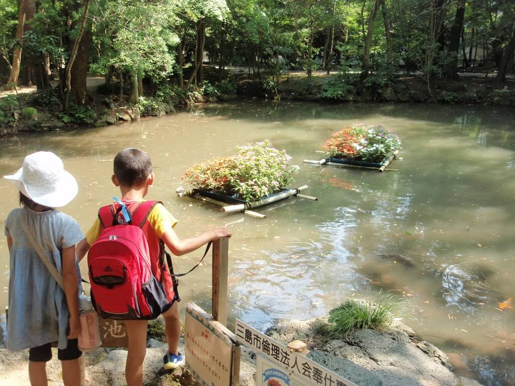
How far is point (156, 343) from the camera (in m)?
3.73
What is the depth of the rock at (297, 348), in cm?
271.5
